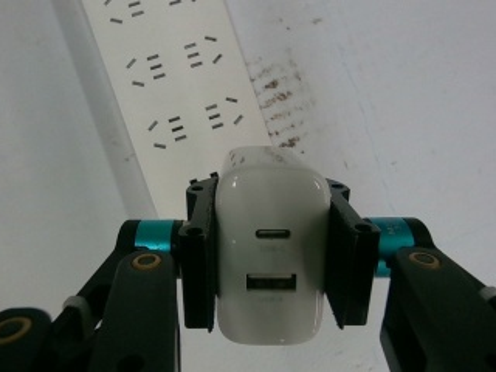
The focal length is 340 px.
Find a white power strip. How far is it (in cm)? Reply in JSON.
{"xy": [166, 39], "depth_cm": 21.6}
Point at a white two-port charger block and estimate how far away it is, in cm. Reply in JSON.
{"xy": [272, 192], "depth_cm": 8.7}
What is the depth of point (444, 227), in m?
0.27
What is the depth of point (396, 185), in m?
0.26
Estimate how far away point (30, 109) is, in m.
0.24
